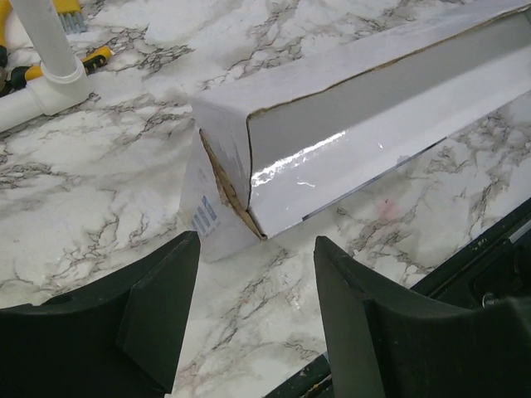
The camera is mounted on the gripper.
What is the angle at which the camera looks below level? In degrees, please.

68°.

